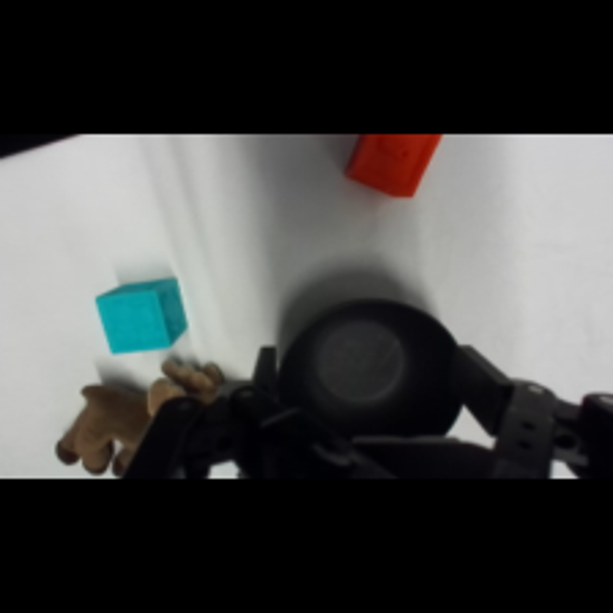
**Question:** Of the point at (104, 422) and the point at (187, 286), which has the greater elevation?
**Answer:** the point at (104, 422)

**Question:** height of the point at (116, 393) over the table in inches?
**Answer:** 1.4 inches

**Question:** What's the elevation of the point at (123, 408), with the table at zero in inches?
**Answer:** 1.6 inches

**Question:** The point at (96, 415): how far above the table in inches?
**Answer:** 1.9 inches

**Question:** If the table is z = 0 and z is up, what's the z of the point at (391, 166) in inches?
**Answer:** 2.0 inches

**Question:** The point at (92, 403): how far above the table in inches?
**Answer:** 1.7 inches

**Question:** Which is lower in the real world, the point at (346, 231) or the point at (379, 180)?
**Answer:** the point at (346, 231)

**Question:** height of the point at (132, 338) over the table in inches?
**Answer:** 2.0 inches

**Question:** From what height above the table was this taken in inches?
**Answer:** 13.1 inches

